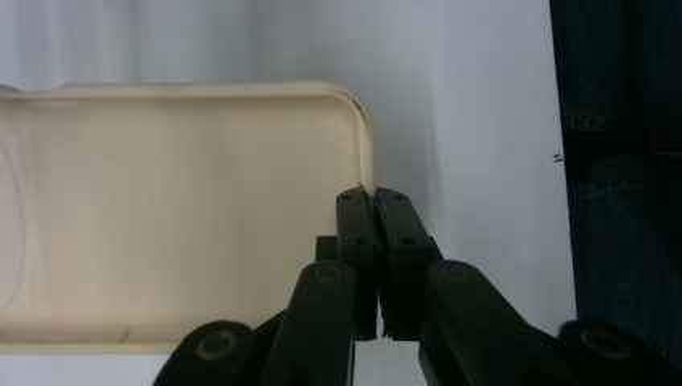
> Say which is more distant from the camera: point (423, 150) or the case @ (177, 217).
Farther: point (423, 150)
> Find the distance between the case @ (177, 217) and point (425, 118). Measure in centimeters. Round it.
Straight line: 10 cm.
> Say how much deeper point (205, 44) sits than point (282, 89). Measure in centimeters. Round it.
Roughly 7 cm farther from the camera.
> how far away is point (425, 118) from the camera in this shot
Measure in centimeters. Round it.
The depth is 14 cm.
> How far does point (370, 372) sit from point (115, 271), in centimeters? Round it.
Roughly 11 cm in a straight line.
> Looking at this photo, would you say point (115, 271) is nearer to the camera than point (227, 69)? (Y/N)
Y.
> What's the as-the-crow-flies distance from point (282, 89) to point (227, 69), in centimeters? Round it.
Roughly 8 cm in a straight line.
